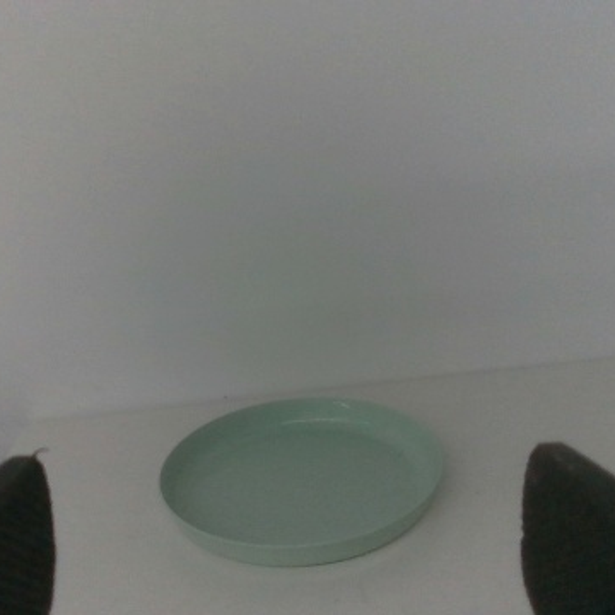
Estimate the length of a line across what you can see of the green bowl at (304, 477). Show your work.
Actual size: about 18.8 cm
Edge pixels: (159, 482), (439, 482)
Size in the image = 439 - 159 = 280 px
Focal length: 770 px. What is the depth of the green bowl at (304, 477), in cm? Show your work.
Distance = focal length * actual size / size in the image = 770 * 18.8 / 280 = 51.7 cm
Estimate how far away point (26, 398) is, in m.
0.671
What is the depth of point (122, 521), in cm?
51.1
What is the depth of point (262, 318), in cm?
65.3
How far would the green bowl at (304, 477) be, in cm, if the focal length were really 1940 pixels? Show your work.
Distance = focal length * actual size / size in the image = 1940 * 18.8 / 280 = 130.3 cm
